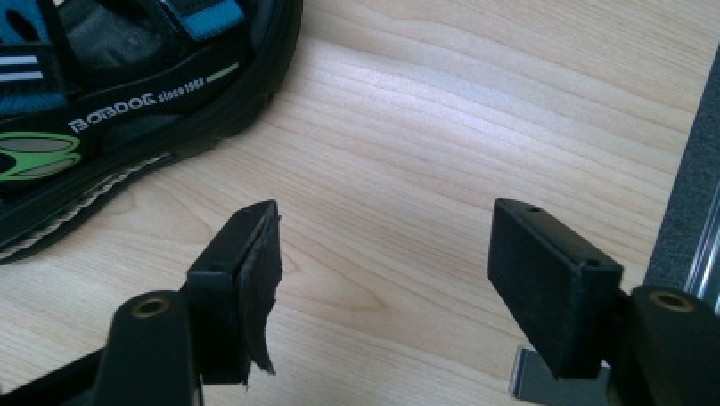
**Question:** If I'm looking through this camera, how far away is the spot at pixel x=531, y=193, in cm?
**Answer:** 17.0 centimeters

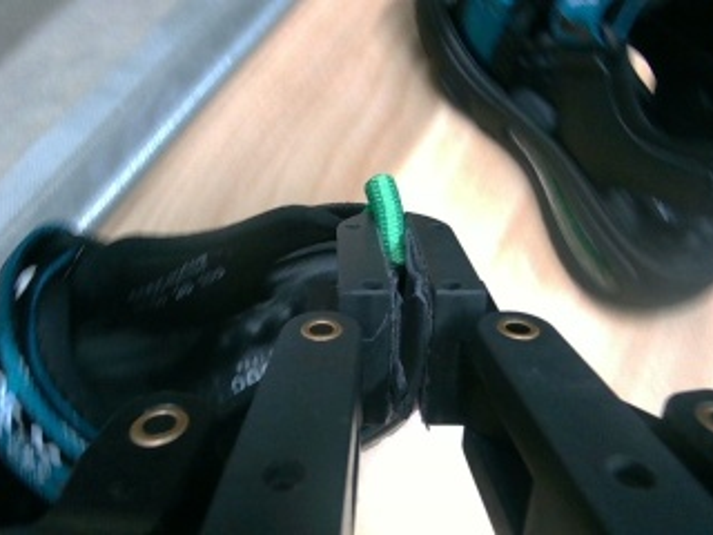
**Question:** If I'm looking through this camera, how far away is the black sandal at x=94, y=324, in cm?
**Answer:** 12.6 centimeters

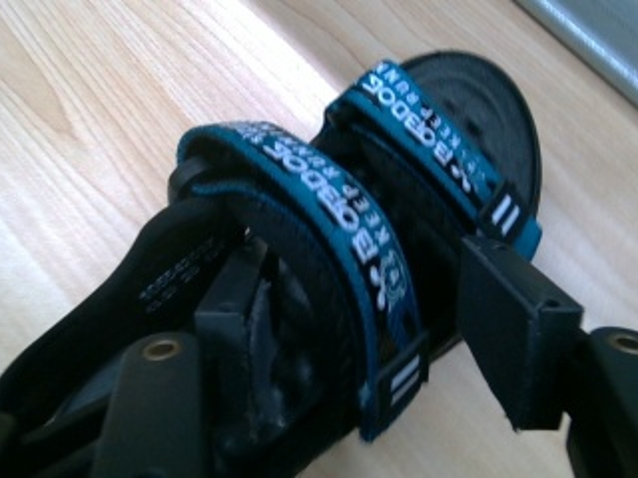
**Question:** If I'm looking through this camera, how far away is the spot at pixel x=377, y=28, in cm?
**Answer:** 18.2 centimeters

